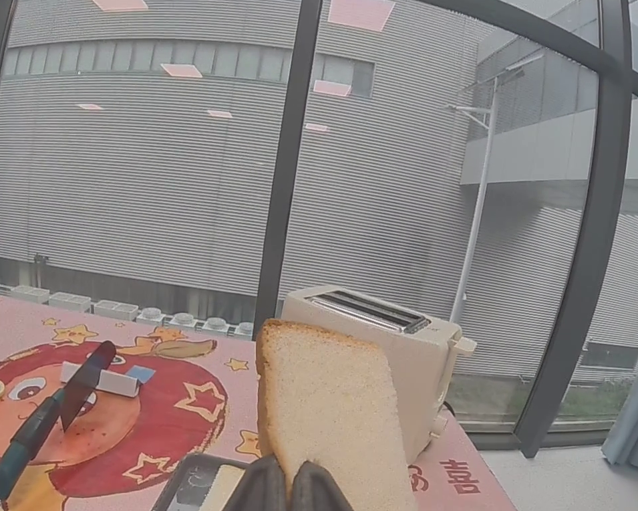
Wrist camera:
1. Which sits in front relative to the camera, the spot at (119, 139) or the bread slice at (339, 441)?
bread slice at (339, 441)
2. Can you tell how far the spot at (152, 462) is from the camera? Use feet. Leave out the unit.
1.0
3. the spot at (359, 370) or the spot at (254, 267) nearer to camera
spot at (359, 370)
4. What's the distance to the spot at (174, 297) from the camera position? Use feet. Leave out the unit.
4.7
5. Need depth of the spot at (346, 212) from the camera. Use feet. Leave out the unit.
4.5
